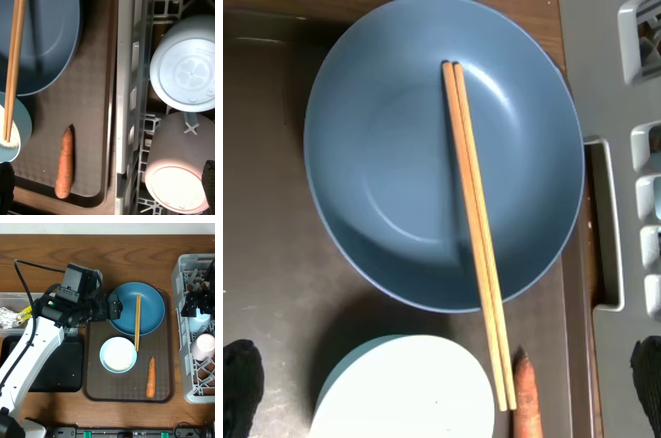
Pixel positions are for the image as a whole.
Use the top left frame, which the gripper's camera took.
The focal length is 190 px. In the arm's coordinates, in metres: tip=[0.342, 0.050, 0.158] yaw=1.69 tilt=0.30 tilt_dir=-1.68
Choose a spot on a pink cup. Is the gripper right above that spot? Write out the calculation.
Pink cup: at (184, 161)
Going straight down, the gripper lands at: (129, 119)
Offset right in the image ≈ 0.046 m
Offset up in the image ≈ -0.030 m
Image right, in the arm's axes = (cos(yaw), sin(yaw)) = (cos(1.69), sin(1.69)) = (-0.119, 0.993)
Image up, in the arm's axes = (-sin(yaw), cos(yaw)) = (-0.993, -0.119)
Move = offset right × image right + offset up × image up = 0.046 × (-0.119, 0.993) + (-0.030) × (-0.993, -0.119) = (0.024, 0.049) m
Goal = tip + move = (0.342, 0.050) + (0.024, 0.049) = (0.366, 0.099) m
Distance to move = √(0.024² + 0.049²) = 0.055 m
Lined up (within 0.02 m)? 0.055 ≥ 0.02, so no
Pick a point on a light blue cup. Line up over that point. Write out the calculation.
Light blue cup: at (195, 63)
Going straight down, the gripper lands at: (129, 119)
Offset right in the image ≈ 0.045 m
Offset up in the image ≈ 0.046 m
Image right, in the arm's axes = (cos(yaw), sin(yaw)) = (cos(1.69), sin(1.69)) = (-0.119, 0.993)
Image up, in the arm's axes = (-sin(yaw), cos(yaw)) = (-0.993, -0.119)
Move = offset right × image right + offset up × image up = 0.045 × (-0.119, 0.993) + 0.046 × (-0.993, -0.119) = (-0.051, 0.039) m
Goal = tip + move = (0.342, 0.050) + (-0.051, 0.039) = (0.291, 0.089) m
Distance to move = √((-0.051)² + 0.039²) = 0.064 m
Lined up already (within 0.02 m)? 0.064 ≥ 0.02, so no
